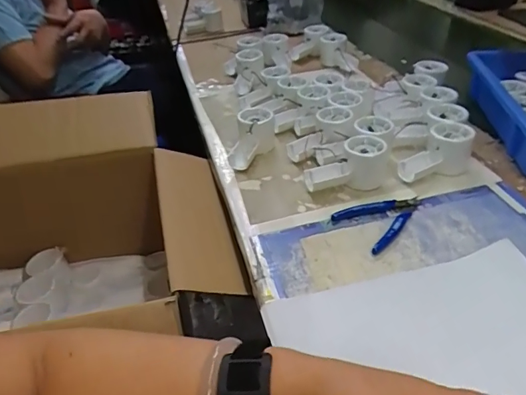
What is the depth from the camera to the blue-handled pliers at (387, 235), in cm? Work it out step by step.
Edges: (416, 199), (372, 253)
Real size across the view ≈ 9.0 cm
Size in pixels = √((416 - 372)² + (253 - 199)²) = 70 px
Focal length ≈ 420 px
Distance from the camera = focal length × real size / size in pixels = 420 × 9.0 / 70 = 54.0 cm
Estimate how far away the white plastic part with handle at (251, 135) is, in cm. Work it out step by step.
Edges: (260, 107), (245, 170)
Real size across the view ≈ 10.2 cm
Size in pixels = √((260 - 245)² + (170 - 107)²) = 65 px
Distance from the camera = focal length × real size / size in pixels = 420 × 10.2 / 65 = 65.9 cm
